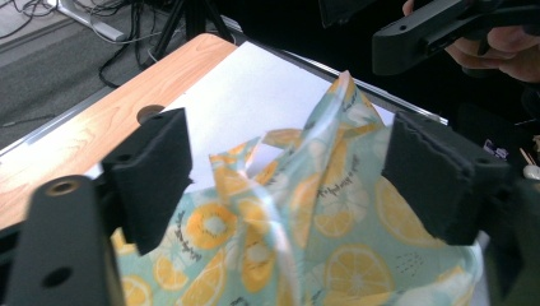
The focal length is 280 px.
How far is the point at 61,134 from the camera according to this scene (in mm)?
377

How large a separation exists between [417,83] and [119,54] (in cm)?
138.0

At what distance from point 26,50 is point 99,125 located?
1.31 m

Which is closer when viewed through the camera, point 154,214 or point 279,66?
point 154,214

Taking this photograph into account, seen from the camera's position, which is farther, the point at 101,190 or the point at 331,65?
the point at 331,65

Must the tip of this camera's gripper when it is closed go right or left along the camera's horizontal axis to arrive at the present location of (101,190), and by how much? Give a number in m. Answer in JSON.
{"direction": "left", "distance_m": 0.049}

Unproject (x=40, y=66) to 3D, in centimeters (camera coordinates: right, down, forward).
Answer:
(-102.6, -38.4, 122.3)

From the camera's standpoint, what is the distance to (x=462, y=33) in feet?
0.52

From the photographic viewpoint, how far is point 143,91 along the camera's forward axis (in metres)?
0.45

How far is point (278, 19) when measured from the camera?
4.520 ft

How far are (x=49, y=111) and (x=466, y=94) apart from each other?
1611 mm

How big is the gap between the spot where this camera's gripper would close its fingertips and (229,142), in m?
0.30

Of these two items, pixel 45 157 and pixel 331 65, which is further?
pixel 331 65

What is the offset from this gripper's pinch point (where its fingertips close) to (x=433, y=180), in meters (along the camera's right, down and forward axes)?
(0.043, 0.013, -0.028)

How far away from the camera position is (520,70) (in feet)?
0.60

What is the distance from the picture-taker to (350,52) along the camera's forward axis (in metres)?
1.28

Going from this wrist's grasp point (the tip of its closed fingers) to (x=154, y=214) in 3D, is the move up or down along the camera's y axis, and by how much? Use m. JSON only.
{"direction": "down", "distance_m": 0.023}

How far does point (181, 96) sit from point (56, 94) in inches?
41.43

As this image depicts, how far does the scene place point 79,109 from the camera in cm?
111.8

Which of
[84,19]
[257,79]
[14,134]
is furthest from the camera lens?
[84,19]

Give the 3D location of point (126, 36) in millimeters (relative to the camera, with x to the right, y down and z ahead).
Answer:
(-751, -612, 1439)

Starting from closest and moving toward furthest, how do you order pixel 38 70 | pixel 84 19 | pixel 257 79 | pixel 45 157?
1. pixel 45 157
2. pixel 257 79
3. pixel 38 70
4. pixel 84 19

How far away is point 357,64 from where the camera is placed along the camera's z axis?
1.30 meters

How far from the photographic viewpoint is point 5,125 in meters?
1.03

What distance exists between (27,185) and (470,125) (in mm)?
1115

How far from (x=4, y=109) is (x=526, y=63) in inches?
58.77

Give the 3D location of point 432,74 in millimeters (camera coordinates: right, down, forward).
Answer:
(608, -294, 1028)
